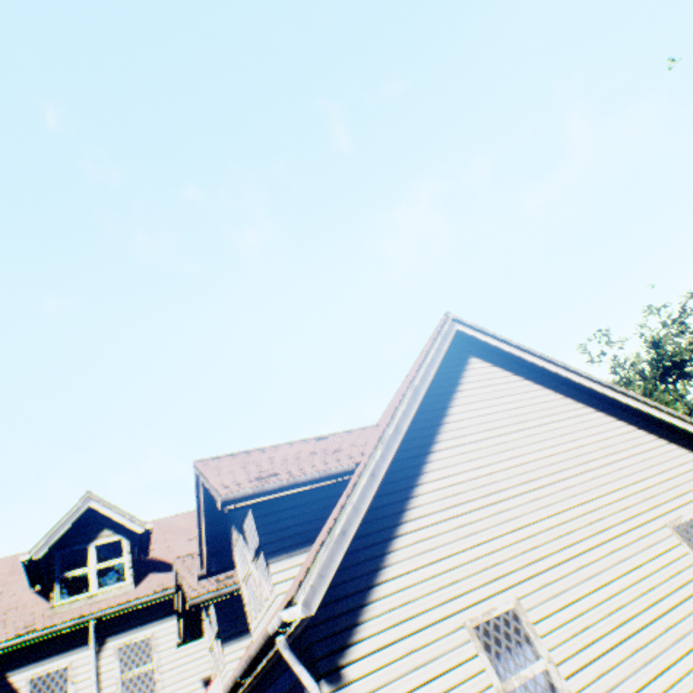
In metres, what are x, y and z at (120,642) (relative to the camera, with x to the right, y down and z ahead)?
(-6.21, 8.10, 13.47)

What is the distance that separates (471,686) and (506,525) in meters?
2.43

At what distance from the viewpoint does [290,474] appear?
27.8ft

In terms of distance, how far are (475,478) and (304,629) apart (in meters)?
3.80

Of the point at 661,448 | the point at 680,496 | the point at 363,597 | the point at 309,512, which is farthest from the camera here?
the point at 661,448

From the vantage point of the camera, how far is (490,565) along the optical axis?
737cm

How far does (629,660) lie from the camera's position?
7.09m

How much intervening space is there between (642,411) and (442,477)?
18.5 ft

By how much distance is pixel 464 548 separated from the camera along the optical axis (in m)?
7.41

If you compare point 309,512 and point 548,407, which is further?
point 548,407

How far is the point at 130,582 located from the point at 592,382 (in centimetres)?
1420

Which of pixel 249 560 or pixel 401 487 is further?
pixel 249 560

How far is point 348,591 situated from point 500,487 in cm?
341

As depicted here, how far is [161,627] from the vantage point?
14032 millimetres

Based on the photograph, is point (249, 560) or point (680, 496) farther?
point (680, 496)

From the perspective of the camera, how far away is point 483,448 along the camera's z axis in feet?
29.3

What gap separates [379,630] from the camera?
626 cm

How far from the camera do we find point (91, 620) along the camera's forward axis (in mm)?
13314

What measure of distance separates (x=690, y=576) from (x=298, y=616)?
7056 mm

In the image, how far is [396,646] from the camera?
620cm

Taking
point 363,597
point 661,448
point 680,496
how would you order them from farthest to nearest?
point 661,448 → point 680,496 → point 363,597

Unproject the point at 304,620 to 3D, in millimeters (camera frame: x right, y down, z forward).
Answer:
(-499, 3261, 5869)

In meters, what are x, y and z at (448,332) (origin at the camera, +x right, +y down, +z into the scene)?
(2.24, -0.32, 10.32)
